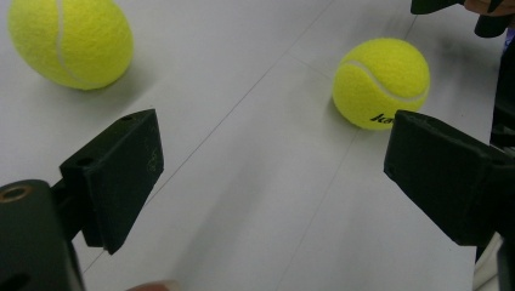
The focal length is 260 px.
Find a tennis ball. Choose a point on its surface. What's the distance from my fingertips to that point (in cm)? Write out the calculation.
Where the fingertips would meet: pixel (268, 134), depth ≈ 10.8 cm
Tennis ball: pixel (381, 78), depth ≈ 17.2 cm
Ahead = object depth − fingertip depth = 17.2 − 10.8 = 6.4 cm
Right of the fingertips ≈ 7.7 cm
Down from the fingertips ≈ -4.0 cm
Total distance = √(ahead² + right² + down²) = √(6.4² + 7.7² + (-4.0)²) = 10.8 cm
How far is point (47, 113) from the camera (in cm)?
17.7
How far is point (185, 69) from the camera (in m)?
0.22
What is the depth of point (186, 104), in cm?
20.1
